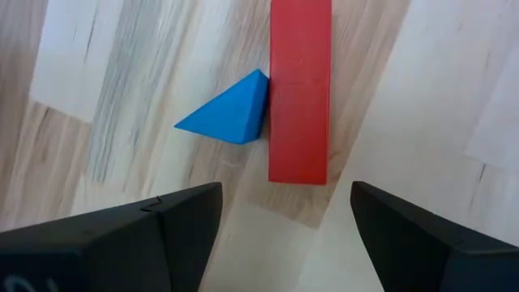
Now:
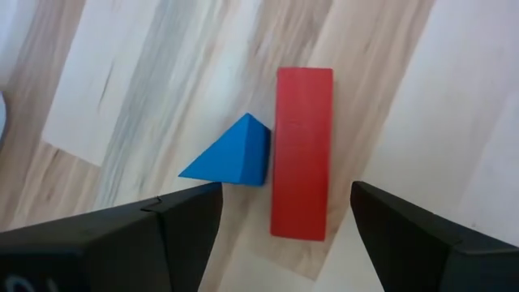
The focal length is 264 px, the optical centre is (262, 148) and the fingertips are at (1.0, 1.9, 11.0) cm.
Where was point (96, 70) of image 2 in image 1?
[80, 18]
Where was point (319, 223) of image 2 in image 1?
[320, 171]
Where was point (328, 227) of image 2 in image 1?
[330, 174]
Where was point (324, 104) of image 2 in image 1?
[322, 36]
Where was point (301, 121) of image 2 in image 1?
[298, 56]
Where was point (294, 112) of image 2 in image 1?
[290, 46]
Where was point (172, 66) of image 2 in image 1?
[158, 12]
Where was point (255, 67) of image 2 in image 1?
[247, 6]
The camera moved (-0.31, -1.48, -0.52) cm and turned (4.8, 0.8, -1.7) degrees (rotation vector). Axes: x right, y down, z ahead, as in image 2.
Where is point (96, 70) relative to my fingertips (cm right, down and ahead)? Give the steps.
Same point in image 1: (80, 18)
Lens distortion: small
Without the rotation = (80, 18) rotated by (-4.8, -0.8, 1.7) degrees = (85, 38)
Parallax in y = 38 - 70 = -32 px
Pixels from centre = 38 - 148 = -110 px
Depth = (focal length * move down - pixels from centre * move ahead) / parallax = (264 * (-1.48) - (-110) * (-0.52)) / (-32) = (-390.72 - 57.2) / (-32) = -447.92 / (-32) = 14.0 cm
Right of the camera = (x - centre x) * depth / focal length = (96 - 262) * 14.0 / 264 = -8.8 cm
Down from the camera = (y - centre y) * depth / focal length = (70 - 148) * 14.0 / 264 = -4.1 cm
From the fingertips = (right, down, depth) - fingertips = (-8.8, -4.1, 14.0) - (1.0, 1.9, 11.0) = (-9.8, -6.0, 3.0) cm
If I closed now, would that point be between the fingertips? no
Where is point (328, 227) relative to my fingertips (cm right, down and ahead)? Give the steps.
Same point in image 1: (330, 174)
Lens distortion: small
Without the rotation = (330, 174) rotated by (-4.8, -0.8, 1.7) degrees = (326, 198)
Parallax in y = 198 - 227 = -29 px
Pixels from centre = 198 - 148 = 50 px
Depth = (focal length * move down - pixels from centre * move ahead) / parallax = (264 * (-1.48) - 50 * (-0.52)) / (-29) = (-390.72 - (-26)) / (-29) = -364.72 / (-29) = 12.6 cm
Right of the camera = (x - centre x) * depth / focal length = (328 - 262) * 12.6 / 264 = 3.1 cm
Down from the camera = (y - centre y) * depth / focal length = (227 - 148) * 12.6 / 264 = 3.8 cm
From the fingertips = (right, down, depth) - fingertips = (3.1, 3.8, 12.6) - (1.0, 1.9, 11.0) = (2.1, 1.9, 1.6) cm
If I closed now, would that point be between the fingertips? no
